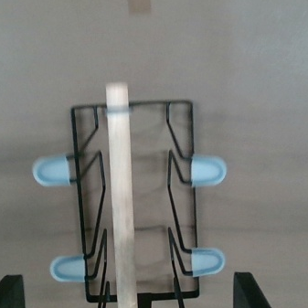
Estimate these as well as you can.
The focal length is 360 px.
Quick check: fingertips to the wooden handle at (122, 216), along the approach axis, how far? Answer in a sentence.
To be level with the wooden handle at (122, 216), the gripper must still advance 7 centimetres.
